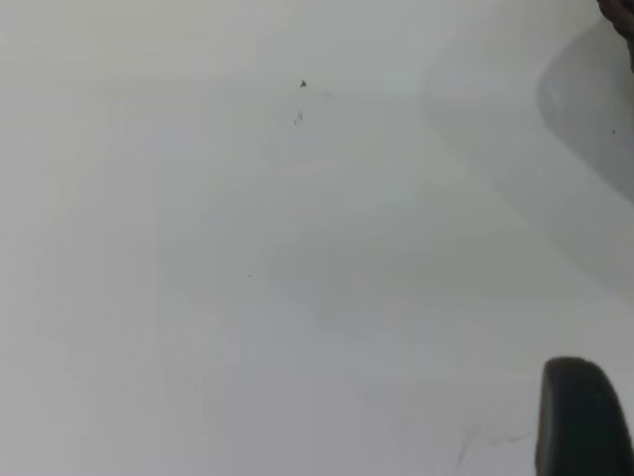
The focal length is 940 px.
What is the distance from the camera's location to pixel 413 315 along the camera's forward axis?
1.475ft

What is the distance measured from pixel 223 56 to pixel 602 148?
0.697 feet

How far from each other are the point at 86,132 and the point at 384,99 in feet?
0.52

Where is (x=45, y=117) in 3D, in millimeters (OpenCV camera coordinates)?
(-144, -65, 516)

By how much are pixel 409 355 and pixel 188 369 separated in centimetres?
10.3

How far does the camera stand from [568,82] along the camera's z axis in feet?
1.64

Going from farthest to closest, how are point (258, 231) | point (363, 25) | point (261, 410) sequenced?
point (363, 25) > point (258, 231) > point (261, 410)

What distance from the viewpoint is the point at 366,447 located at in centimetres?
42.5

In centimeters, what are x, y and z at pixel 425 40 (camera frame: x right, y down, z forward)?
(6.1, -11.0, 51.9)

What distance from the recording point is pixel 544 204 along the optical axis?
0.47 m

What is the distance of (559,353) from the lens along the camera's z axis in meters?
0.43

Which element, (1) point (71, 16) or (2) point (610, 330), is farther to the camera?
(1) point (71, 16)

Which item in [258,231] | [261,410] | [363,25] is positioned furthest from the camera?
[363,25]

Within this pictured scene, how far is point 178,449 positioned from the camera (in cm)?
43.2

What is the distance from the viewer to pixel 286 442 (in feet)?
1.41

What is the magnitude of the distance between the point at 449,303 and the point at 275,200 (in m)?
0.10

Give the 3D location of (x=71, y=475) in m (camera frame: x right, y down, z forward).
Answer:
(-0.107, 0.105, 0.432)

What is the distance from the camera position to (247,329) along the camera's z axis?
0.45m

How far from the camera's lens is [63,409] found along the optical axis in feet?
1.46

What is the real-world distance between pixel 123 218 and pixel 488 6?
23.3 cm

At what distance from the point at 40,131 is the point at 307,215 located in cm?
15.2

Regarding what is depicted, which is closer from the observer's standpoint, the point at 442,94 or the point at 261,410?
the point at 261,410

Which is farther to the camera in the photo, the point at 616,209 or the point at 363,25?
the point at 363,25
